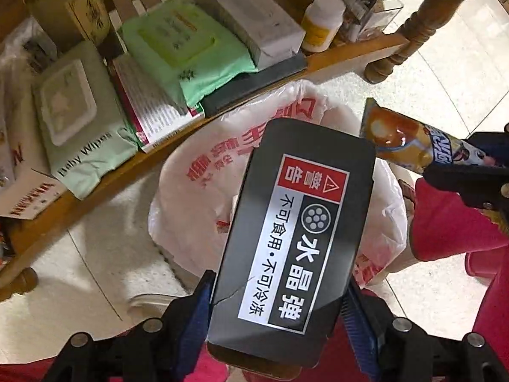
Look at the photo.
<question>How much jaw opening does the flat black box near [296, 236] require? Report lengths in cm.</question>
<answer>5 cm</answer>
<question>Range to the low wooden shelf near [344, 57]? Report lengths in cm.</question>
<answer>33 cm</answer>
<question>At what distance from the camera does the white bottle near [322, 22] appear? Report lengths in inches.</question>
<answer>10 in</answer>
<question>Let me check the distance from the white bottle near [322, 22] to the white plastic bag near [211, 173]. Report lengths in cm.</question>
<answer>23 cm</answer>
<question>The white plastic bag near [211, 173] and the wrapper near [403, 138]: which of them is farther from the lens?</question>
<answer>the white plastic bag</answer>
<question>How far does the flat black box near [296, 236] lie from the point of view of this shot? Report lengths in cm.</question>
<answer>10 cm</answer>
